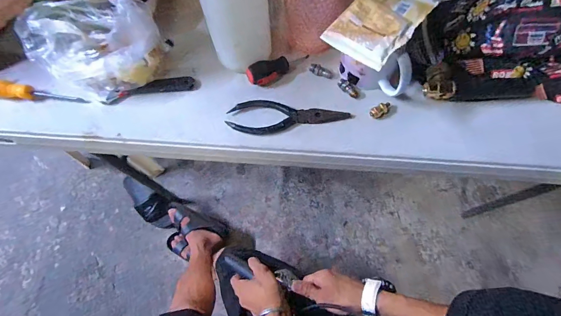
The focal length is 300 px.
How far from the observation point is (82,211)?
111.4 centimetres

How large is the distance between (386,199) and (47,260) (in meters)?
1.234

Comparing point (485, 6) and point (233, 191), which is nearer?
point (485, 6)

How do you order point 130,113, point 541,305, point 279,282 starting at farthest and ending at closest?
point 541,305 → point 279,282 → point 130,113

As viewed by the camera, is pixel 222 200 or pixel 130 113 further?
pixel 222 200

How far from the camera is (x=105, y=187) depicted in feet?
3.741

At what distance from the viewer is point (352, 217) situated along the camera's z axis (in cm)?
108.8

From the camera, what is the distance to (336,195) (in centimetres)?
111.2

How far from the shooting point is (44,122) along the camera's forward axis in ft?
1.431

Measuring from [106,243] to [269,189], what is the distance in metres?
0.620

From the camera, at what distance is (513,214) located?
1.084m

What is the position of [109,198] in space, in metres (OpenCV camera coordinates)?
(-0.638, 0.153, 1.127)

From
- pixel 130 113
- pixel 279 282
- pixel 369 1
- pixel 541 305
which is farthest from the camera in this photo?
pixel 541 305

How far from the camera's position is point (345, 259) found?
1.043 metres

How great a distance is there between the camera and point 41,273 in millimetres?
1071

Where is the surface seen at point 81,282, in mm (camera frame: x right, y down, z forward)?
(-696, 435, 1058)

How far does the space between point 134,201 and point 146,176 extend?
3.91 inches

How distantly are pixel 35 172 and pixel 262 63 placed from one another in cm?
126.3

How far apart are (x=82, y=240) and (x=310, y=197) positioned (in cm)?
83.7

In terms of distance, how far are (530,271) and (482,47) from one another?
100.1 cm

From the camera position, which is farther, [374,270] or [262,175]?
[262,175]

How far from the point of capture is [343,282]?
49.3cm

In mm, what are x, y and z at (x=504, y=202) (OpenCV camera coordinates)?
(812, 162, 1095)
